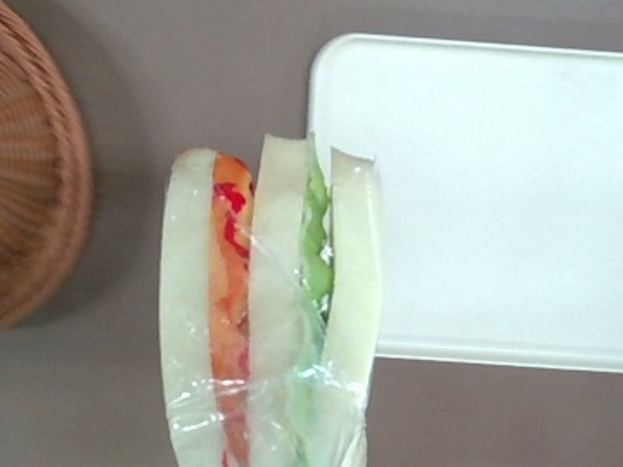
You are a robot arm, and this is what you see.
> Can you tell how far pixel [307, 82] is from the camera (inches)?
21.0 in, roughly.
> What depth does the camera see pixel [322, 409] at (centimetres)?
Its depth is about 12.5 cm.
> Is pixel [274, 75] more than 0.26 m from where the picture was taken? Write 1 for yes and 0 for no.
1
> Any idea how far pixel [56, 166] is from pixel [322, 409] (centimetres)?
Just about 47.5 cm.
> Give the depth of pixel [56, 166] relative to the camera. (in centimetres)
Estimated at 54.5 cm.
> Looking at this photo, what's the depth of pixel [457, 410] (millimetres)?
611 mm.
